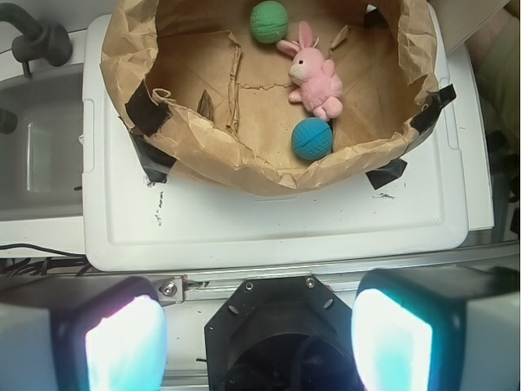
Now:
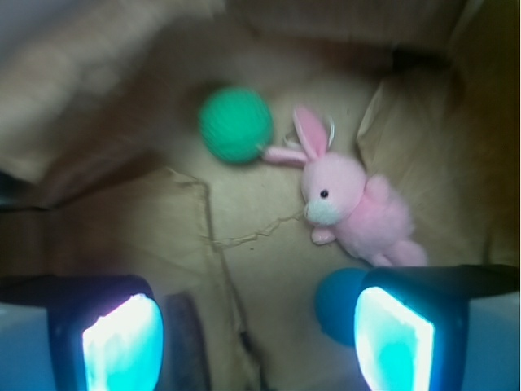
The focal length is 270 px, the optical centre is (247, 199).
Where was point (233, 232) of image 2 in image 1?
[247, 81]
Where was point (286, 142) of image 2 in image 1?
[292, 41]
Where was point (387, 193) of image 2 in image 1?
[332, 70]
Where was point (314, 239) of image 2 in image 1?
[290, 96]
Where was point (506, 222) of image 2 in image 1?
[401, 119]
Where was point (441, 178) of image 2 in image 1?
[372, 92]
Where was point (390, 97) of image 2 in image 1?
[356, 37]
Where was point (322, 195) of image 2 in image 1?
[300, 62]
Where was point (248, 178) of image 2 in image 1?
[266, 57]
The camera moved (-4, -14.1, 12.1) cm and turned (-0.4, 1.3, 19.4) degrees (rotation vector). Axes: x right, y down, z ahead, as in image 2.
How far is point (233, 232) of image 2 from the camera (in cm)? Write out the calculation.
Same point in image 1: (247, 81)
Lens distortion: small
With the camera's turn undone = (247, 81) rotated by (0.4, -1.3, -19.4) degrees = (201, 86)
Disparity in y = 86 - 232 = -146 px
Pixels from centre = 86 - 199 = -113 px
Depth = (focal length * move down - pixels from centre * move ahead) / disparity = (270 * (-14.1) - (-113) * 12.1) / (-146) = (-3807 - (-1367.3)) / (-146) = -2439.7 / (-146) = 16.7 cm
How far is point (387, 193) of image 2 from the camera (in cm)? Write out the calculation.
Same point in image 1: (332, 70)
Lens distortion: small
With the camera's turn undone = (332, 70) rotated by (0.4, -1.3, -19.4) degrees = (278, 48)
Disparity in y = 48 - 193 = -145 px
Pixels from centre = 48 - 199 = -151 px
Depth = (focal length * move down - pixels from centre * move ahead) / disparity = (270 * (-14.1) - (-151) * 12.1) / (-145) = (-3807 - (-1827.1)) / (-145) = -1979.9 / (-145) = 13.7 cm
